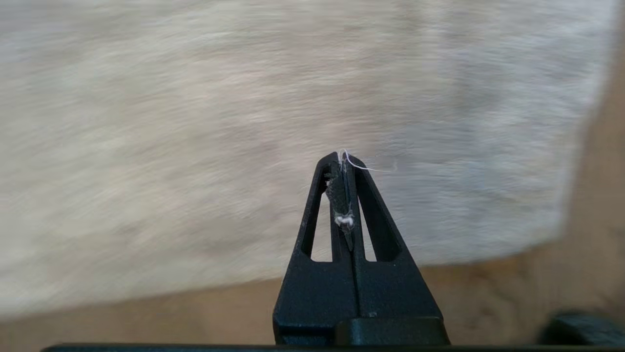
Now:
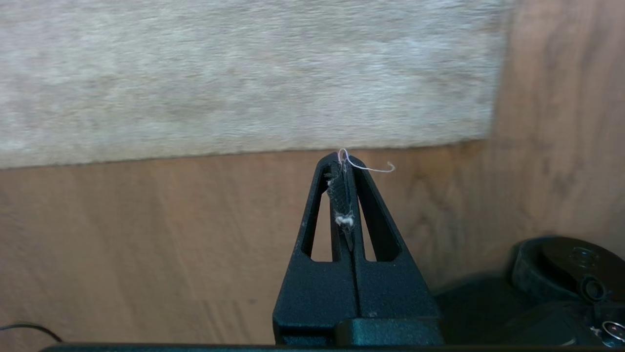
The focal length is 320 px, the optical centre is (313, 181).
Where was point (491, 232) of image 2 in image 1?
[561, 315]
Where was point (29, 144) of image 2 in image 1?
[57, 292]
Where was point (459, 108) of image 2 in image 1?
[527, 218]
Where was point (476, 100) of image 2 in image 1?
[545, 207]
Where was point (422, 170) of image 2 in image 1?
[482, 269]
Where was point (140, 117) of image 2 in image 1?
[172, 258]
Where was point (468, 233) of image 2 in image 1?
[535, 318]
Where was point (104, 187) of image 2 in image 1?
[141, 318]
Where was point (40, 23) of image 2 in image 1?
[52, 185]
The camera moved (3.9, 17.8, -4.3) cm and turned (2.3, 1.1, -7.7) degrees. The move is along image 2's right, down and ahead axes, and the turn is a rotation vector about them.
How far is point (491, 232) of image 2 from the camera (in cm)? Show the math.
In image 1: (561, 315)
Lens distortion: small
Corrected for the turn = (561, 315) rotated by (-2.3, -1.1, 7.7) degrees = (535, 360)
Disparity in y = 360 − 232 = 128 px
Pixels from centre = 360 − 181 = 179 px
Depth = (focal length × move down − pixels from centre × move ahead) / disparity = (320 × 17.8 − 179 × (-4.3)) / 128 = (5696 − (-769.7)) / 128 = 6465.7 / 128 = 50.5 cm
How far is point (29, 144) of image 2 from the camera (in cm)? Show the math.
In image 1: (57, 292)
Lens distortion: small
Corrected for the turn = (57, 292) rotated by (-2.3, -1.1, 7.7) degrees = (29, 271)
Disparity in y = 271 − 144 = 127 px
Pixels from centre = 271 − 181 = 90 px
Depth = (focal length × move down − pixels from centre × move ahead) / disparity = (320 × 17.8 − 90 × (-4.3)) / 127 = (5696 − (-387)) / 127 = 6083 / 127 = 47.9 cm
